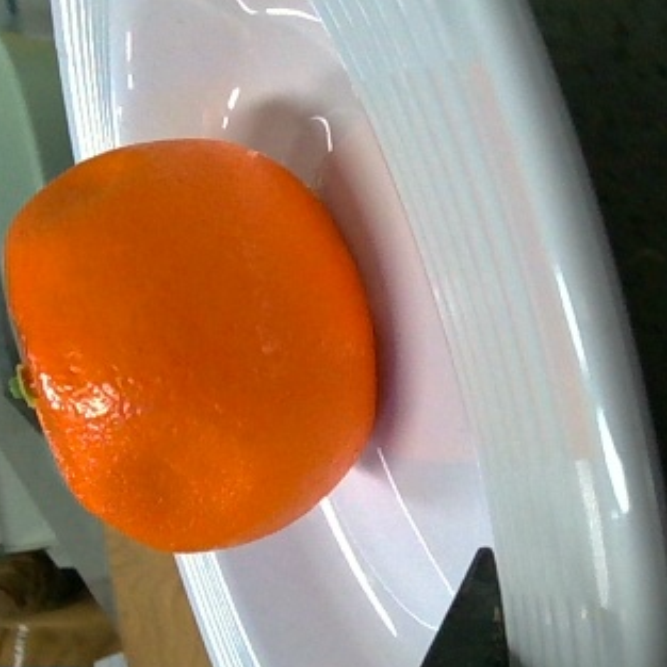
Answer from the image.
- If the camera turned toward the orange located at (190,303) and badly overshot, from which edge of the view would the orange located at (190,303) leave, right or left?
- right
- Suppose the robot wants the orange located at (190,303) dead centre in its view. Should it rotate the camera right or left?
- left
